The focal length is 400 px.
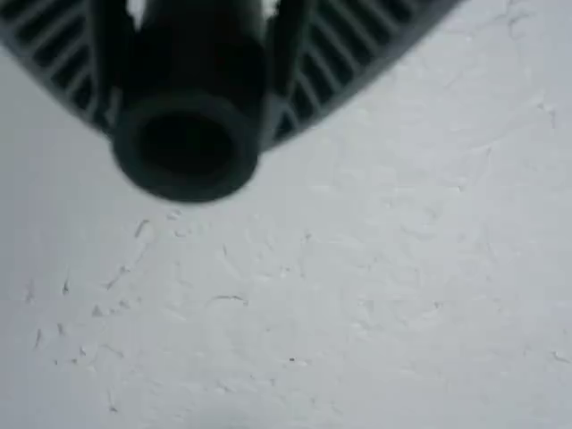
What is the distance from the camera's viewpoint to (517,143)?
8.80 inches

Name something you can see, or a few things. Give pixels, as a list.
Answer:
- black sleeve (189, 147)

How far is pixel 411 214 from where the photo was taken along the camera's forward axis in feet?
0.750

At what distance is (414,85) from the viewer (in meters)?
0.225

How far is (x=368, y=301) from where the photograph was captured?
0.227 meters

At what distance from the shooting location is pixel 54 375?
24.7cm
